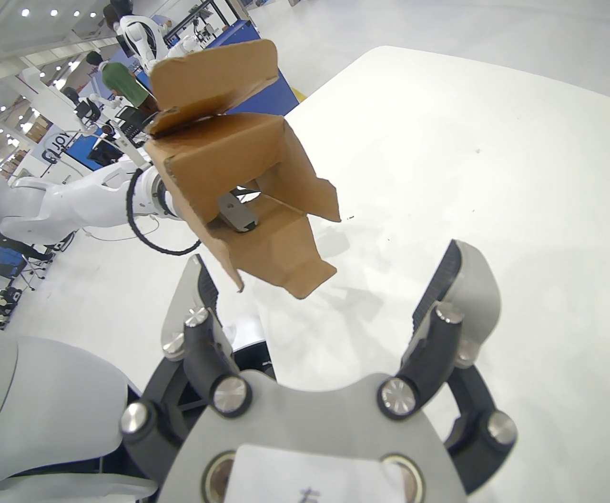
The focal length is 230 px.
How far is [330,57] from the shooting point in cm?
252.9

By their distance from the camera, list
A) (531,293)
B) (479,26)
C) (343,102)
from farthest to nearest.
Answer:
1. (479,26)
2. (343,102)
3. (531,293)

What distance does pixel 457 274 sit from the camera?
0.081 meters

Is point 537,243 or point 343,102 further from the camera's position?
point 343,102

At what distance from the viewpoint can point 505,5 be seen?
63.72 inches

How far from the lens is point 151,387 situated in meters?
0.071

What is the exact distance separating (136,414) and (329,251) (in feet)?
1.028

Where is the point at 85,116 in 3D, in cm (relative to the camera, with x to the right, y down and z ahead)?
(-351.0, -191.1, 314.9)

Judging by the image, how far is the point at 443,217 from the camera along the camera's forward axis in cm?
30.5

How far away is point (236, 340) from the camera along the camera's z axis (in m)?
0.711

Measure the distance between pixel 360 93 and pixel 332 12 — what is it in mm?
4212

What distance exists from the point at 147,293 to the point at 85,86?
13.568 ft

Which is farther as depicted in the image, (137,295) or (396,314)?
(137,295)

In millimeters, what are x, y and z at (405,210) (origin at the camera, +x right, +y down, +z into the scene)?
(137, -45, 337)

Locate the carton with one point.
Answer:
[238, 147]

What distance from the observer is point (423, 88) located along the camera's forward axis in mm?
457

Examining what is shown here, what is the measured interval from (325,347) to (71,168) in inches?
216.31

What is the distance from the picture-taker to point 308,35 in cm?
326.9
